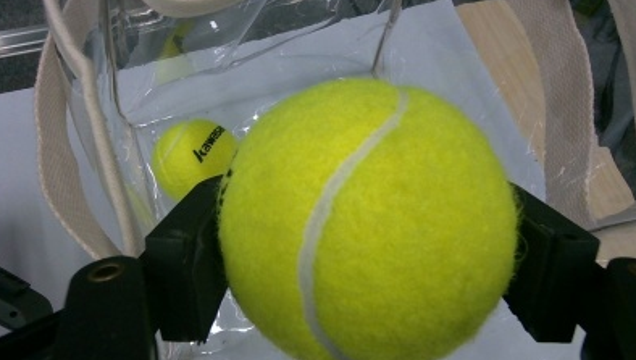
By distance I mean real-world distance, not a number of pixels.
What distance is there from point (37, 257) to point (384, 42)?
0.335 metres

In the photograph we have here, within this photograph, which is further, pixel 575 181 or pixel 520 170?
pixel 520 170

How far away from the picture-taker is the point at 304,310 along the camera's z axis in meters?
0.062

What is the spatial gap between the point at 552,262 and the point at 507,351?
260mm

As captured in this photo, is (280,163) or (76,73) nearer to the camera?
(280,163)

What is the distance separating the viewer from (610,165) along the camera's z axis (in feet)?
1.172

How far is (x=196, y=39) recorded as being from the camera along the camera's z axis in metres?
0.339

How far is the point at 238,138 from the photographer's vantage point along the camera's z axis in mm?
318

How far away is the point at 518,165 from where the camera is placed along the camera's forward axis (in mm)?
329

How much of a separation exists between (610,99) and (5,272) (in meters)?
1.548

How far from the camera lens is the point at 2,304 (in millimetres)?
169

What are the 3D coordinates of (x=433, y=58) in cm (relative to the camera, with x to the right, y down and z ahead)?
(12.0, -12.6, 35.9)

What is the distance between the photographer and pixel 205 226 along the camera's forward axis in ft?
0.245

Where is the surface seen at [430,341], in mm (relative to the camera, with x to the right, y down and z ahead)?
(20, 28, 61)

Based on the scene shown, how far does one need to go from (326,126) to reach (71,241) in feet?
0.985

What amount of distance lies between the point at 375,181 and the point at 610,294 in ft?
0.154

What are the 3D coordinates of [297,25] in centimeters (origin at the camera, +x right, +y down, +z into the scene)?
(-2.0, -15.7, 35.3)

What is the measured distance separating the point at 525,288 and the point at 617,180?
0.382m

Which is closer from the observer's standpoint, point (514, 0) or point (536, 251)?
point (536, 251)

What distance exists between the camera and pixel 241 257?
67 mm

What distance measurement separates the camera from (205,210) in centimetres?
7.9

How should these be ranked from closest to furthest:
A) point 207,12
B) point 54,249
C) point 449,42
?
point 207,12, point 54,249, point 449,42

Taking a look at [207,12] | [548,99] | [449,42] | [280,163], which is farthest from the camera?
[449,42]
